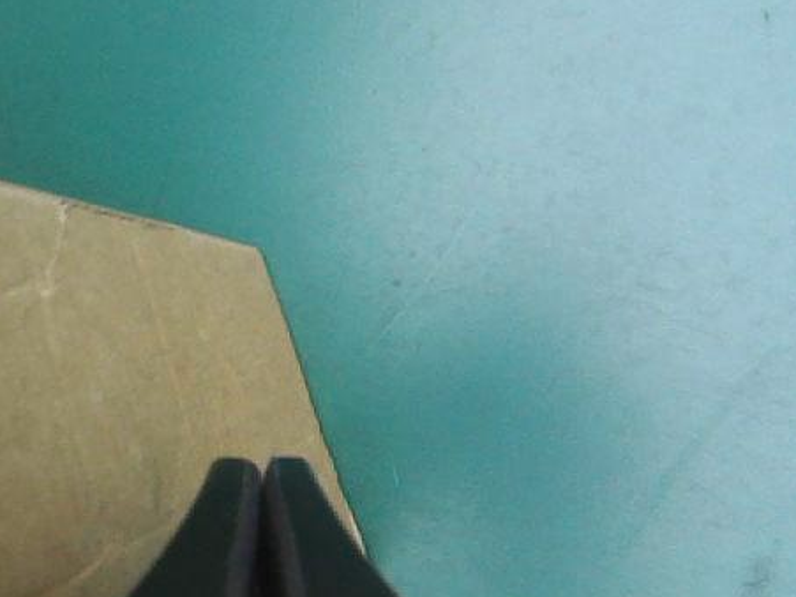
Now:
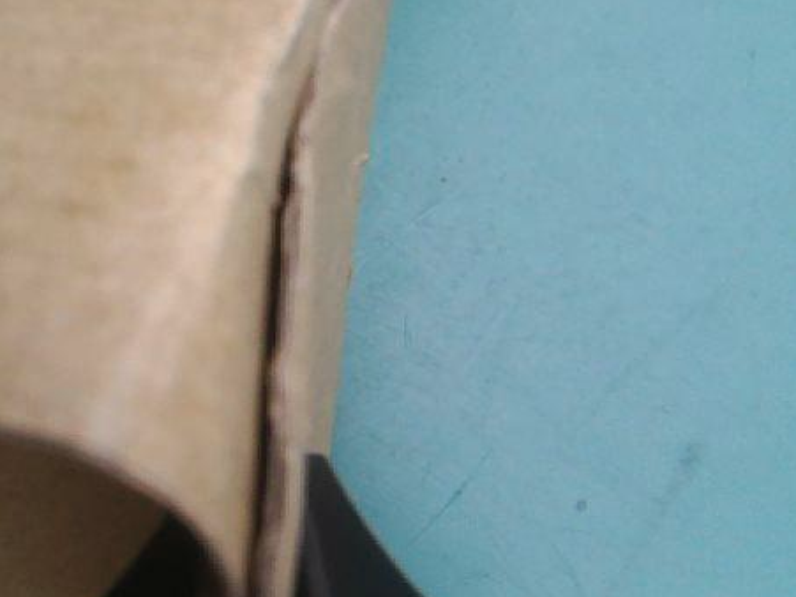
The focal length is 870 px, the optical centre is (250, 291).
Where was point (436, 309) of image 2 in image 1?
[423, 446]
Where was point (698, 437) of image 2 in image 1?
[764, 552]
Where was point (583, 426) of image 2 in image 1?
[619, 558]
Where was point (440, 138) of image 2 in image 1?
[388, 236]
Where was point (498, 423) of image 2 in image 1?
[518, 567]
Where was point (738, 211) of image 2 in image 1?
[781, 251]
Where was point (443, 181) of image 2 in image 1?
[402, 288]
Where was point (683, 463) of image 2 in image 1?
[750, 586]
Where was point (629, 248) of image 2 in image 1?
[642, 328]
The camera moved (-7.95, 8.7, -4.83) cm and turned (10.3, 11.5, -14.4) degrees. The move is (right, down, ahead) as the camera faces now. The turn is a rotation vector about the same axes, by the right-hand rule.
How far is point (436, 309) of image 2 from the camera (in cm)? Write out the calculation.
Match in image 1: (423, 446)
Lens distortion: small
Without the rotation = (423, 446) rotated by (-10.3, -11.5, 14.4) degrees = (186, 628)
Parallax in y = 628 - 309 = 319 px
Pixels from centre = 628 - 291 = 337 px
Depth = (focal length * move down - pixels from centre * move ahead) / parallax = (870 * 8.7 - 337 * (-4.83)) / 319 = (7569 - (-1627.71)) / 319 = 9196.71 / 319 = 28.8 cm
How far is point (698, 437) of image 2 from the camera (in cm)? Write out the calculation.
Match in image 1: (764, 552)
Lens distortion: small
Without the rotation = (764, 552) rotated by (-10.3, -11.5, 14.4) degrees = (487, 803)
Parallax in y = 803 - 437 = 366 px
Pixels from centre = 803 - 291 = 512 px
Depth = (focal length * move down - pixels from centre * move ahead) / parallax = (870 * 8.7 - 512 * (-4.83)) / 366 = (7569 - (-2472.96)) / 366 = 10041.96 / 366 = 27.4 cm
